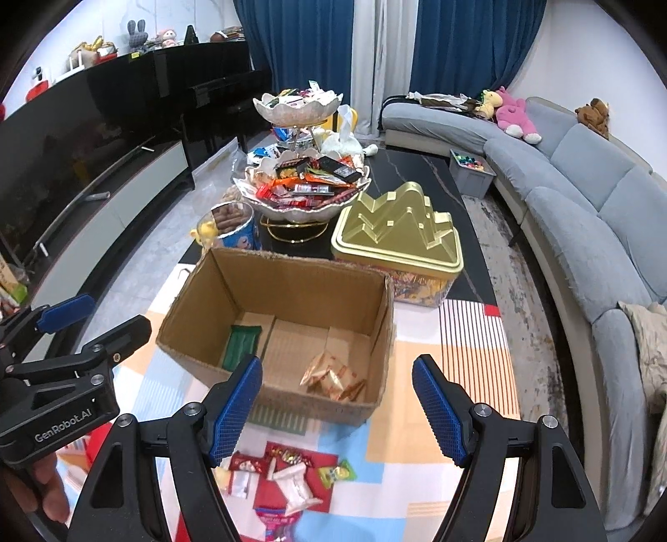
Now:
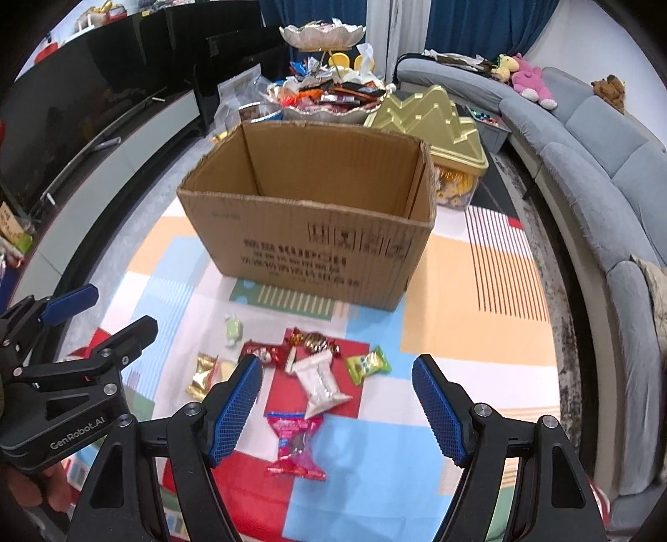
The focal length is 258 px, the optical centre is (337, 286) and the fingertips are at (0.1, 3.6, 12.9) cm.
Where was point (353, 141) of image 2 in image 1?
[319, 273]
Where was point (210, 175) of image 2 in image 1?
[184, 314]
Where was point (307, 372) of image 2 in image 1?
[284, 481]
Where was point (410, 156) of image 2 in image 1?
[376, 288]
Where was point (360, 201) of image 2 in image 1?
[330, 319]
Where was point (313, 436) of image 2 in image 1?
[292, 528]
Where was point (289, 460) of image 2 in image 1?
out of view
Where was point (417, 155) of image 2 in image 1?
[382, 288]
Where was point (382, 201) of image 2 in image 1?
[351, 320]
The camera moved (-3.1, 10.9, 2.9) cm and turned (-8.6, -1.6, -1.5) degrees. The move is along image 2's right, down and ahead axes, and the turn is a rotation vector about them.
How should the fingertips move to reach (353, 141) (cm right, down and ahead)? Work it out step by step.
Match in image 1: (319, 273)
Lens distortion: too large to triangulate
Depth by eye ≈ 26.4 cm
Right of the camera ≈ 1.9 cm
Down from the camera ≈ -16.9 cm
Offset = (right, down, depth) - fingertips = (1.9, -16.9, 26.4) - (0.1, 3.6, 12.9) = (1.8, -20.5, 13.5) cm
If I closed now, would that point be between the fingertips? no
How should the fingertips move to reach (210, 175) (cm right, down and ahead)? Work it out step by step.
Match in image 1: (184, 314)
Lens distortion: too large to triangulate
Depth by eye ≈ 24.1 cm
Right of the camera ≈ -14.1 cm
Down from the camera ≈ -12.3 cm
Offset = (right, down, depth) - fingertips = (-14.1, -12.3, 24.1) - (0.1, 3.6, 12.9) = (-14.2, -15.9, 11.2) cm
If I closed now, would that point be between the fingertips? no
